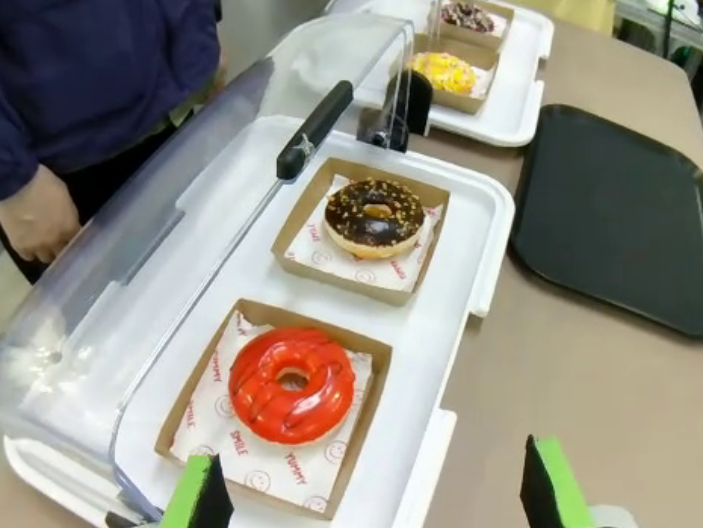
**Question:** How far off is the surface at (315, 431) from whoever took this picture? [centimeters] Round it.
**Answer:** About 36 cm.

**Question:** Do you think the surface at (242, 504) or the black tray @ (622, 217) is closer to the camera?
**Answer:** The surface at (242, 504).

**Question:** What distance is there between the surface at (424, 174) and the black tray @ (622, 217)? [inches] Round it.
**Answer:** About 10 in.

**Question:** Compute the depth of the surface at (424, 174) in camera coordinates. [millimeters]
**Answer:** About 572 mm.

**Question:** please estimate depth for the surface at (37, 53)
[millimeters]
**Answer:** About 478 mm.

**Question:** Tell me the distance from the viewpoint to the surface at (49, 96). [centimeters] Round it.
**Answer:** About 52 cm.

